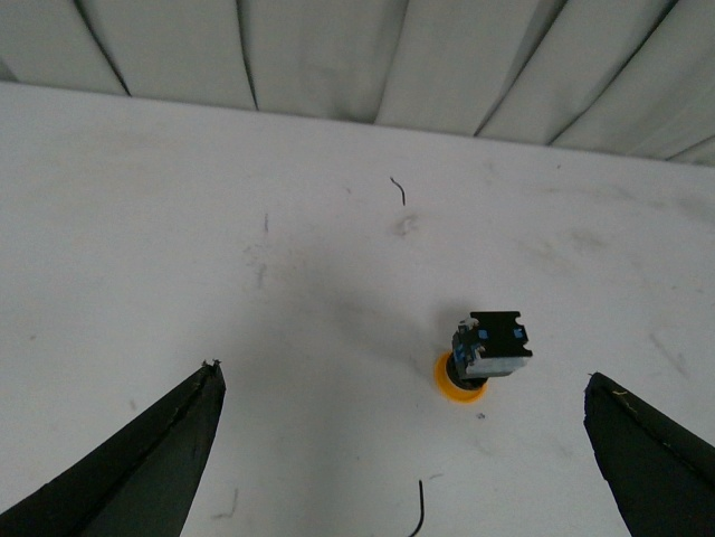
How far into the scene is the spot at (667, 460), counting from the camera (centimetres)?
About 7.6 cm.

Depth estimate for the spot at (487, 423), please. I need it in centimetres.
About 30.7 cm.

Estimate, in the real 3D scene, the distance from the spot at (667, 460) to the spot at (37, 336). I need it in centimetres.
About 35.1 cm.

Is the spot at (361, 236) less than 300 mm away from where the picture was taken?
No.

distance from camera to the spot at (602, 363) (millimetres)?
About 346 mm.

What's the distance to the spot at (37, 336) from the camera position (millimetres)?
About 299 mm.

